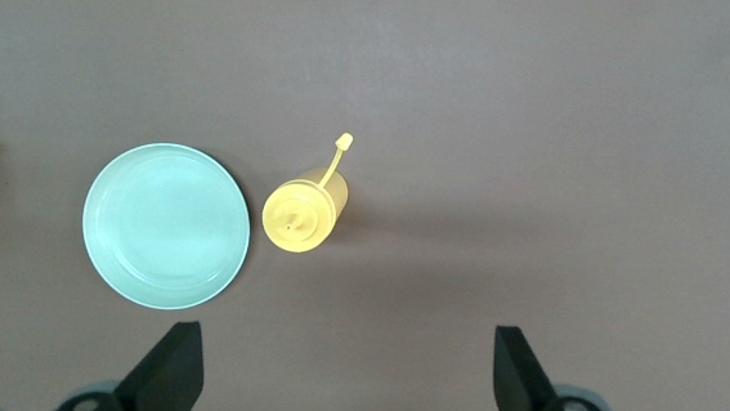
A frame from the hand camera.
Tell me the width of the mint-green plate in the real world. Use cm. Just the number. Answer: 19.5
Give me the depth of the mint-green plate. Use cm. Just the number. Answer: 60.1
